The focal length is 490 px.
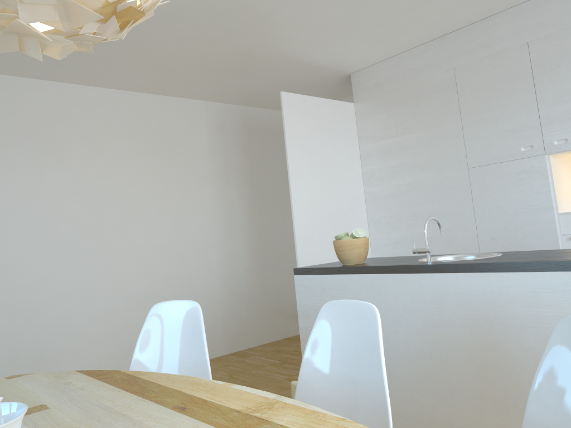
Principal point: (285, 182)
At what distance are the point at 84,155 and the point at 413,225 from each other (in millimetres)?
3020

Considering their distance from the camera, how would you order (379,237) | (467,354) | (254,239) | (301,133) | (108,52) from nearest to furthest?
(467,354) < (108,52) < (301,133) < (379,237) < (254,239)

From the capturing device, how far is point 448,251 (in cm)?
415

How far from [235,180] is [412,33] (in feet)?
8.12

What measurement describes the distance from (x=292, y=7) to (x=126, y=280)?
2825mm

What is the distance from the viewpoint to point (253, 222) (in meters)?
5.59

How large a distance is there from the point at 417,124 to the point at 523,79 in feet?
3.13

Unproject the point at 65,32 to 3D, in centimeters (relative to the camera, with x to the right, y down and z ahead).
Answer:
(-47, -32, 104)

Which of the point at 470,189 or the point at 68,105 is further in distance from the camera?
the point at 68,105

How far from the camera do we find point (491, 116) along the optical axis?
387cm

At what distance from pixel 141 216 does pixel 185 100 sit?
1.34 metres

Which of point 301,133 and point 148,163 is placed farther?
point 148,163

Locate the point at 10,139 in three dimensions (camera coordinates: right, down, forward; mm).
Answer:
(-2265, -362, 4070)

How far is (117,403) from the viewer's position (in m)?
1.36

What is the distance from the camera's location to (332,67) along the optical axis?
4.70 meters

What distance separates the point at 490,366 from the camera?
202 cm

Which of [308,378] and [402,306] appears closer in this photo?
[308,378]

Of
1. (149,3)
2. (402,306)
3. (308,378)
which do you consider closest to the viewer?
(149,3)

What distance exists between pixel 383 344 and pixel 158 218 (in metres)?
2.99

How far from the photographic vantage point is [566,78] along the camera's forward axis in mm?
3465

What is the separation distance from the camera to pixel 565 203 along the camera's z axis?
3627mm

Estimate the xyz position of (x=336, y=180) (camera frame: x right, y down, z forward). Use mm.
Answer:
(474, -24, 4588)

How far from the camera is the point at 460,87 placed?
407 centimetres
